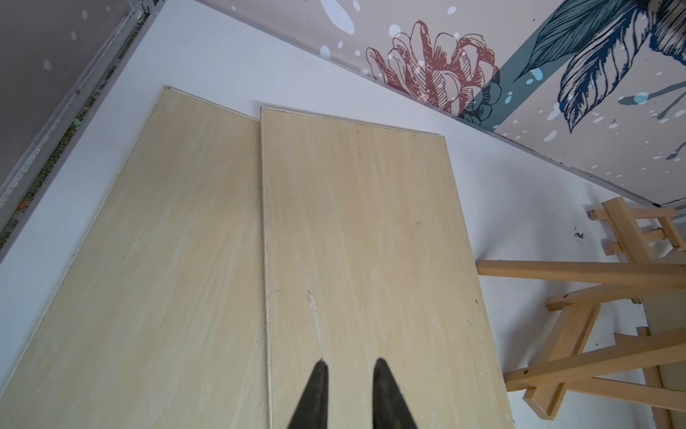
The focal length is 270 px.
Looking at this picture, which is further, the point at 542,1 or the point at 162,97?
the point at 542,1

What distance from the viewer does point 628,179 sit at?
0.628m

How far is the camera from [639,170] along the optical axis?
0.598m

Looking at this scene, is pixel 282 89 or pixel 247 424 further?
pixel 282 89

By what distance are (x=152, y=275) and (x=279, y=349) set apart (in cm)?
14.1

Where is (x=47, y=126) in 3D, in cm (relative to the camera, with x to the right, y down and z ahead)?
(-34.5, -9.6, 32.6)

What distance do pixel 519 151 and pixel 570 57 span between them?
0.161 meters

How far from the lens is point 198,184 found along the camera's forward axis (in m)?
0.309

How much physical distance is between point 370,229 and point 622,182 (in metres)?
0.704

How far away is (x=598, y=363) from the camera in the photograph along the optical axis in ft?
0.872

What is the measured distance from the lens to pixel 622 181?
2.068 ft

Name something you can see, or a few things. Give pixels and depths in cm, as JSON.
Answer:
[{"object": "small wooden easel", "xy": [591, 270], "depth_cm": 27.6}]

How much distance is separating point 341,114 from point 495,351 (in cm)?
38.8

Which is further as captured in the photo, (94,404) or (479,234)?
(479,234)

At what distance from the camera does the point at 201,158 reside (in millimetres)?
320

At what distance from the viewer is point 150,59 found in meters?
0.343

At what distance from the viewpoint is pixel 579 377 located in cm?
28.4

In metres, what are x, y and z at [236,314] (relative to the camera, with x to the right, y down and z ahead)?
(-0.108, 0.096, 0.276)
